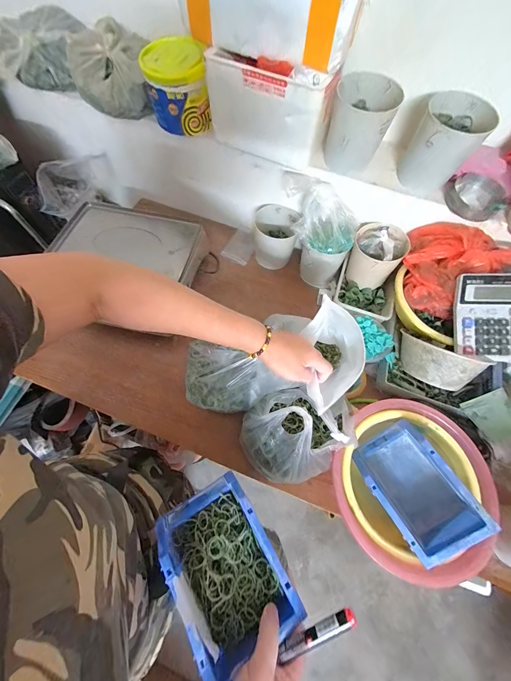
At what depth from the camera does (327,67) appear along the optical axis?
0.41 metres

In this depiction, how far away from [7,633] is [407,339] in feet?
2.07

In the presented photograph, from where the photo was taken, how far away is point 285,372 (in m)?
0.36

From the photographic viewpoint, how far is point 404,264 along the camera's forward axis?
558mm

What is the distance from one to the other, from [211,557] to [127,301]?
331 millimetres

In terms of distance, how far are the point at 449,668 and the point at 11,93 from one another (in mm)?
2273

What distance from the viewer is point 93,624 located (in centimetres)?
18.0

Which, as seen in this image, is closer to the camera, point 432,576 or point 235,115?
point 432,576

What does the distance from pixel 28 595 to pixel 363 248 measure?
2.229ft

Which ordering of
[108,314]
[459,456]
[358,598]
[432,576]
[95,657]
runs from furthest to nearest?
[358,598] → [459,456] → [432,576] → [108,314] → [95,657]

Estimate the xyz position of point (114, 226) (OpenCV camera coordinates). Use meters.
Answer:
(-0.323, -0.262, 0.589)

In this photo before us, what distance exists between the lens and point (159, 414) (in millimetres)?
539

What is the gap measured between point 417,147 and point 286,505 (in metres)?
1.28

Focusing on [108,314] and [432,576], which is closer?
[108,314]

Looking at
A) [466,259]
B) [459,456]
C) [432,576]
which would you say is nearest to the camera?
[432,576]

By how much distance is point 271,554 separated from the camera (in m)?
0.32

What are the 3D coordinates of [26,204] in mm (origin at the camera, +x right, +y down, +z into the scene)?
(-540, -321, 605)

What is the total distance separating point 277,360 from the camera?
0.35 metres

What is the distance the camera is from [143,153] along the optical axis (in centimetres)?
67.8

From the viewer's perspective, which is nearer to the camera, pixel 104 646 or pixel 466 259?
pixel 104 646

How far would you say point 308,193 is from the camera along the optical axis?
0.55 m

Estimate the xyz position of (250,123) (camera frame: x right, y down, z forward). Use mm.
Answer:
(-11, -431, 508)

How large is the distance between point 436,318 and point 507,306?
11.1cm
